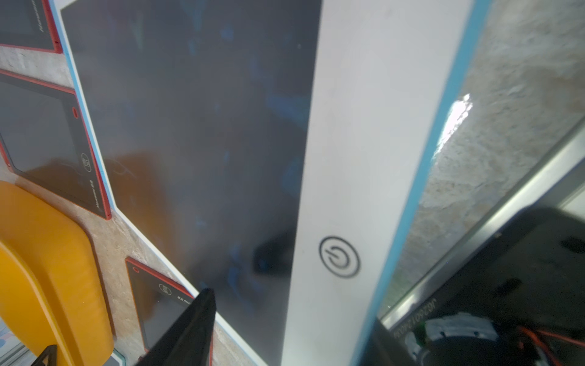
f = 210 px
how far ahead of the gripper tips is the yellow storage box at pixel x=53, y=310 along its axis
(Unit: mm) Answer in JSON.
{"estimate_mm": 122}
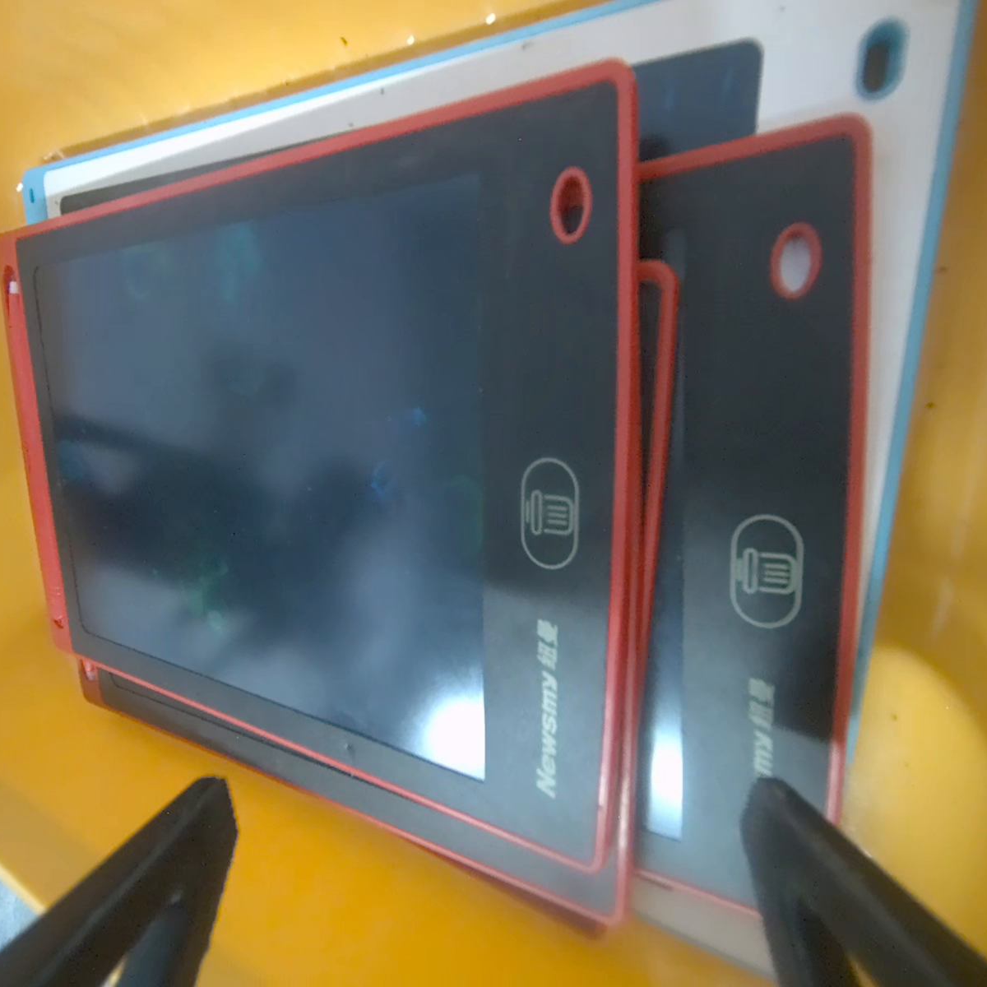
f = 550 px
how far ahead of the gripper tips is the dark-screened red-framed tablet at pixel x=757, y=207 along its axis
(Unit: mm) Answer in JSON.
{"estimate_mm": 43}
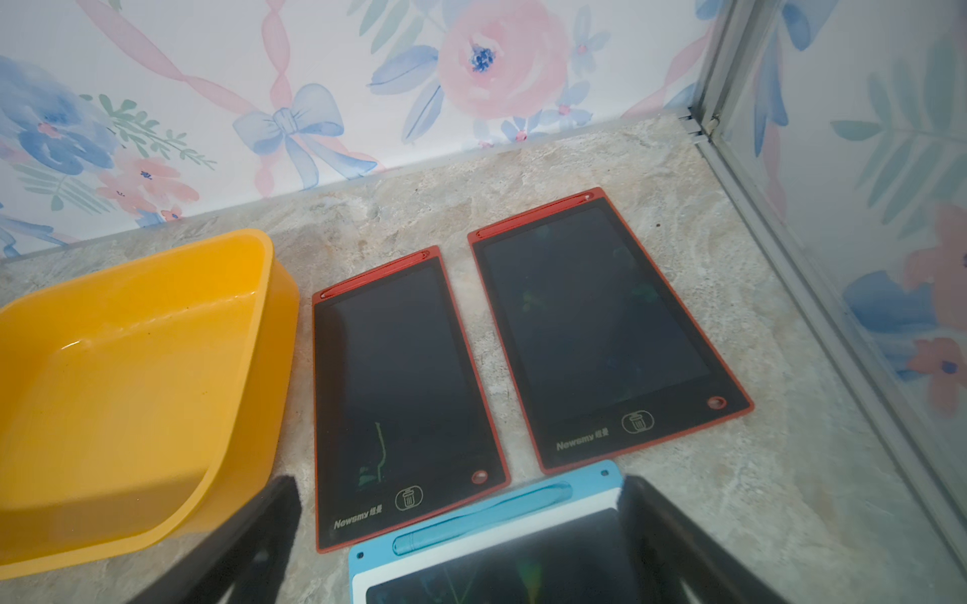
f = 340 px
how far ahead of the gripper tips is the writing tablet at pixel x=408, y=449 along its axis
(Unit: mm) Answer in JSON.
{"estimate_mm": 124}
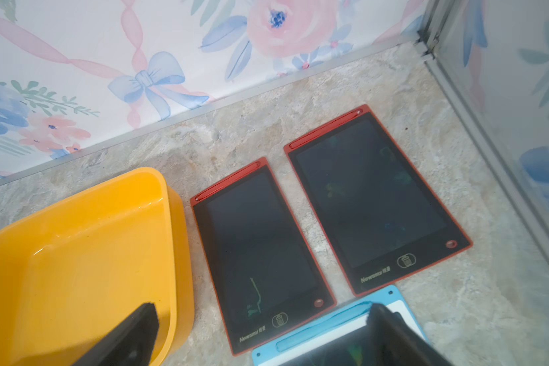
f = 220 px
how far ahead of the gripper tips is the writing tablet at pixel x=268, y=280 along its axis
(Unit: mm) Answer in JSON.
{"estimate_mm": 151}
